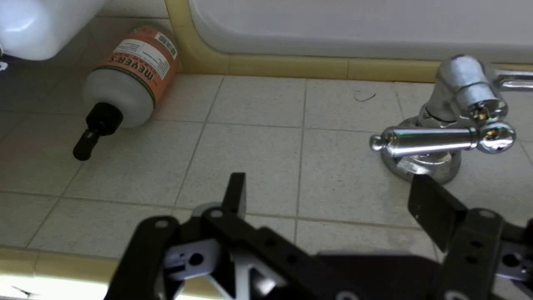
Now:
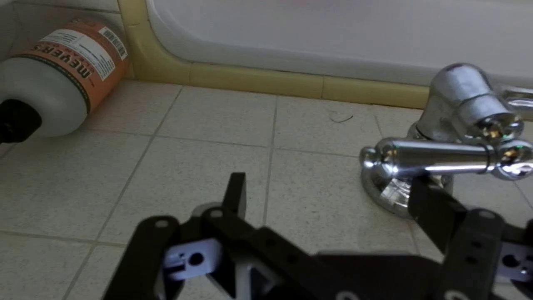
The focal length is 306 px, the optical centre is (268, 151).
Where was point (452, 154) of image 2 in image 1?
[442, 135]
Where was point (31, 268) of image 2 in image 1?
[134, 226]
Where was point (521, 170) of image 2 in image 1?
[498, 146]
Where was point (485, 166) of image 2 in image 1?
[469, 144]
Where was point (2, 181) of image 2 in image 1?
[100, 164]
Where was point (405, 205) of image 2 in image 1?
[417, 173]
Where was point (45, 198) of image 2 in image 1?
[132, 176]
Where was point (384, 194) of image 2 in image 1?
[399, 164]
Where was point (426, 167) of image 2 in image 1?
[422, 148]
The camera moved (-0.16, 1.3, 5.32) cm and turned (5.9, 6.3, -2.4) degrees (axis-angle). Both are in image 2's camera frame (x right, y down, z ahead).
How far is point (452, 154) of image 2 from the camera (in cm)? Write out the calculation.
Match in image 1: (442, 135)
Lens distortion: small
Without the rotation = (442, 135) rotated by (-5.9, -6.3, 2.4) degrees = (400, 173)
Disparity in x = 400 − 452 = -52 px
Pixels from centre = 400 − 268 = 132 px
Depth = (focal length × move right − pixels from centre × move ahead) / disparity = (306 × (-0.16) − 132 × 5.32) / (-52) = (-48.96 − 702.24) / (-52) = -751.2 / (-52) = 14.4 cm
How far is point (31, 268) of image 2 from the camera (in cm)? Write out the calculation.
Match in image 1: (134, 226)
Lens distortion: small
Without the rotation = (134, 226) rotated by (-5.9, -6.3, 2.4) degrees = (82, 259)
Disparity in x = 82 − 31 = 51 px
Pixels from centre = 82 − 268 = -186 px
Depth = (focal length × move right − pixels from centre × move ahead) / disparity = (306 × (-0.16) − (-186) × 5.32) / 51 = (-48.96 − (-989.52)) / 51 = 940.56 / 51 = 18.4 cm
